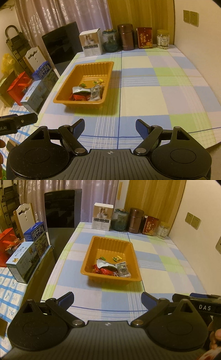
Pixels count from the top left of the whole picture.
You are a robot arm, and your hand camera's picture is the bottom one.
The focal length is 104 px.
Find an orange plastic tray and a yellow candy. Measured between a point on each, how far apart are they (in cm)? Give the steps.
Orange plastic tray: pixel (110, 242), depth ≈ 53.4 cm
Yellow candy: pixel (117, 258), depth ≈ 51.3 cm
Offset in the image plane ≈ 9.0 cm
Depth offset = 53.4 − 51.3 = 2.1 cm
Total distance = √(offset in the image plane² + depth offset²) = √(9.0² + 2.1²) = 9.2 cm
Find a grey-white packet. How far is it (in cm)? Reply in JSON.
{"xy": [123, 269], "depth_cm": 41.5}
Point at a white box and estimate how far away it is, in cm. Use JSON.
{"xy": [102, 217], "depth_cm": 66.1}
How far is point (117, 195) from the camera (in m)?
0.971
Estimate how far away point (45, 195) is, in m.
0.643
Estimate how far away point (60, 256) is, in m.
0.471
